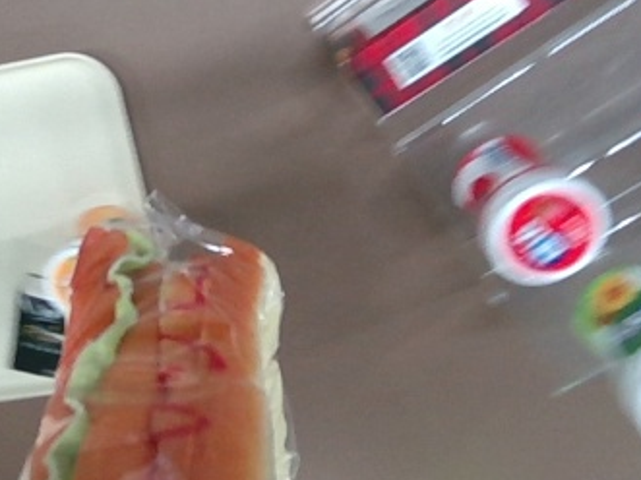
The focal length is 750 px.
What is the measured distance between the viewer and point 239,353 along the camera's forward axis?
0.445 ft

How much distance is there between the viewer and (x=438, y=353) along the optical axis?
1.996 ft

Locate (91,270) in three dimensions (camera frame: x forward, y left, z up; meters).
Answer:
(0.162, 0.051, -0.007)

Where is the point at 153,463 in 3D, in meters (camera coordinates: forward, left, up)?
(0.110, 0.025, -0.033)

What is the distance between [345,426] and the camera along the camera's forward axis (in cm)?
63.1

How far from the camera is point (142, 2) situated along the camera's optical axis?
0.485 metres

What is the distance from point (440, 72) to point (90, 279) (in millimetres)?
292

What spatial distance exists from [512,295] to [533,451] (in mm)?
149

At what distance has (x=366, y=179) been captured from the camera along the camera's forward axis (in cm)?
54.7

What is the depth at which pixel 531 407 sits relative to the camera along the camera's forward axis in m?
0.635

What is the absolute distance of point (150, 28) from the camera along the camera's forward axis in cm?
49.2

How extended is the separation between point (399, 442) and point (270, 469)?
1.788ft

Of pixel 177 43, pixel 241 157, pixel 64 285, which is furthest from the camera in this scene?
pixel 241 157

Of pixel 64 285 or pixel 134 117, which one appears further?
pixel 134 117

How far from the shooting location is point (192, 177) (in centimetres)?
53.6

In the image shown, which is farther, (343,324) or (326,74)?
(343,324)

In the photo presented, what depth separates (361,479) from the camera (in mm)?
653

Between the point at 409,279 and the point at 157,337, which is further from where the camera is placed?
the point at 409,279

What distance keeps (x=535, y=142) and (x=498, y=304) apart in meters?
0.129

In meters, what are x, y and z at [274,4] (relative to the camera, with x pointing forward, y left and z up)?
(0.493, 0.032, 0.158)

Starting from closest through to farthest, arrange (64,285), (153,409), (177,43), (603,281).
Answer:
(153,409)
(603,281)
(64,285)
(177,43)

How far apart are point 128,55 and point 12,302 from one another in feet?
0.720

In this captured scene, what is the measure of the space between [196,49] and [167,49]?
20mm
